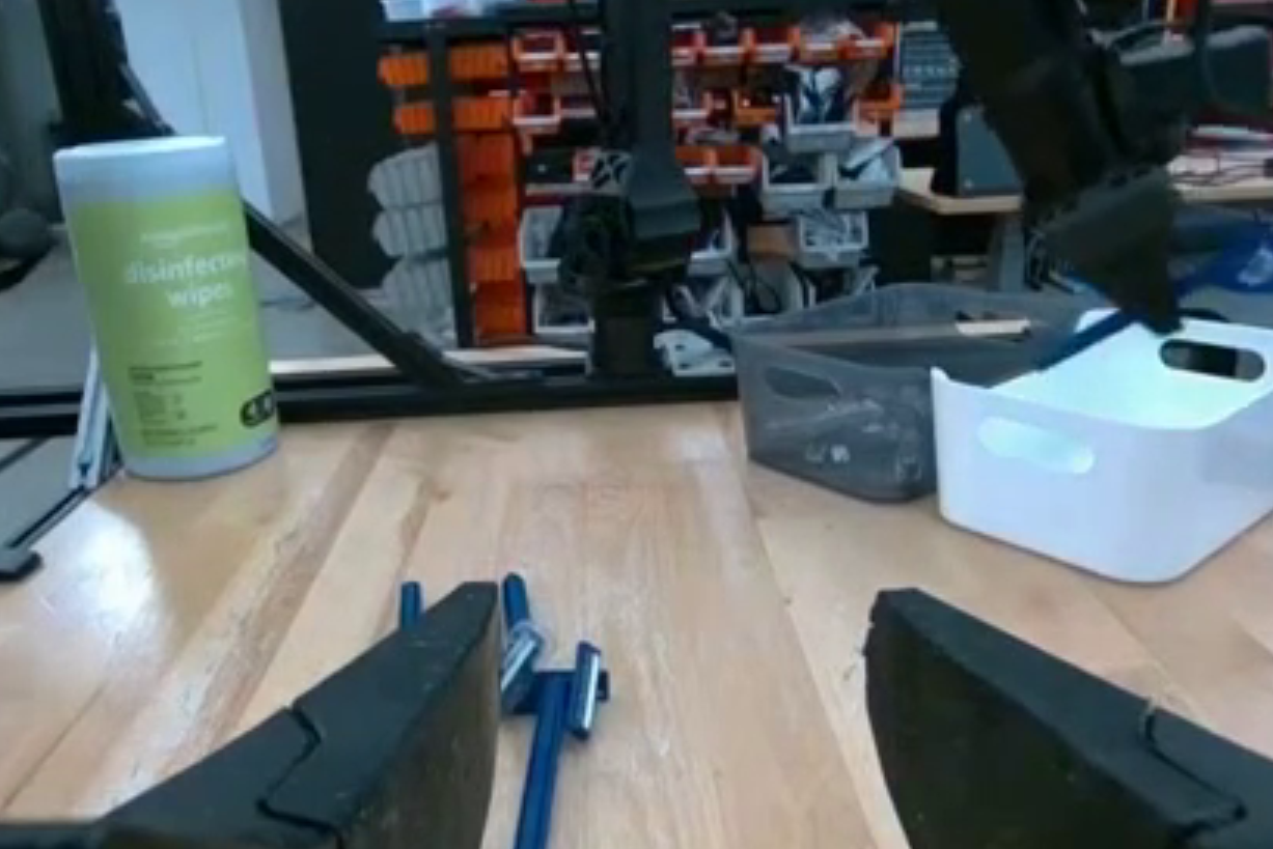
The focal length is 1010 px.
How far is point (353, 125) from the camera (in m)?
4.082
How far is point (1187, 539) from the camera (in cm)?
46.1
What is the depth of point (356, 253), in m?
4.212
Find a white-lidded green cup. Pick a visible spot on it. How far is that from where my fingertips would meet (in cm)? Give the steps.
Where the fingertips would meet: at (676, 621), depth ≈ 10.9 cm
White-lidded green cup: at (150, 191), depth ≈ 59.0 cm
Ahead = object depth - fingertip depth = 59.0 - 10.9 = 48.1 cm
Right of the fingertips ≈ -26.1 cm
Down from the fingertips ≈ -17.0 cm
Straight-line distance = sqrt(ahead^2 + right^2 + down^2) = sqrt(48.1^2 + (-26.1)^2 + (-17.0)^2) = 57.3 cm
